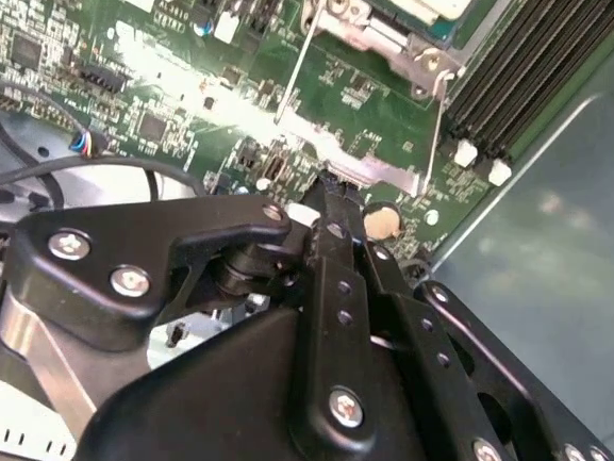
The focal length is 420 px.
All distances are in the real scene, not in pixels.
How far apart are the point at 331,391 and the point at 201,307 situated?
0.157ft

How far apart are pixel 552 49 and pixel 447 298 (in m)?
0.13

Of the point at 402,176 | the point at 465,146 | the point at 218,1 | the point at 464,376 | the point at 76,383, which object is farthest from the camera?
the point at 402,176

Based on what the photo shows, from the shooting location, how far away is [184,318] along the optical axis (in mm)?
163

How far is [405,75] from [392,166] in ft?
0.14

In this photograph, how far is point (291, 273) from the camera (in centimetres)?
11.5

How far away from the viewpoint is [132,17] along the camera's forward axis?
170mm

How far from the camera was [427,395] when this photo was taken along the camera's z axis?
3.00 inches

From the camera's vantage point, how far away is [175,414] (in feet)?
0.18

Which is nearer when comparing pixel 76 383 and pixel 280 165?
pixel 76 383

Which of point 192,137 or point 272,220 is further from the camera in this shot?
point 192,137

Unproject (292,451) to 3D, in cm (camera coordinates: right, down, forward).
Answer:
(-0.2, 3.1, 5.9)

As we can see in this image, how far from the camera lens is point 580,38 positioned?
0.17 m

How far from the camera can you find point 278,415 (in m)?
0.06

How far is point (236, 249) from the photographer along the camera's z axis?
0.11 meters

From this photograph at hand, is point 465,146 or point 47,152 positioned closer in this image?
point 465,146

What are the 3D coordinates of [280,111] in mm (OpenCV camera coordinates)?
(-12, -54, 191)

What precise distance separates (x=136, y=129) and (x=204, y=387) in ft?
0.54

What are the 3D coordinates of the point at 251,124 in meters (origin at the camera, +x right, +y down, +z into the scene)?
(-0.026, -0.050, 0.196)

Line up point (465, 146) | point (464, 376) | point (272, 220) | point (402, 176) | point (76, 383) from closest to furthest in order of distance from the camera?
point (76, 383) < point (464, 376) < point (272, 220) < point (465, 146) < point (402, 176)

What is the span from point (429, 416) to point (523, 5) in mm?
169

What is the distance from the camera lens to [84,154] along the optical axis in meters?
0.19

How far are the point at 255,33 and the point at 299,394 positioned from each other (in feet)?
0.46
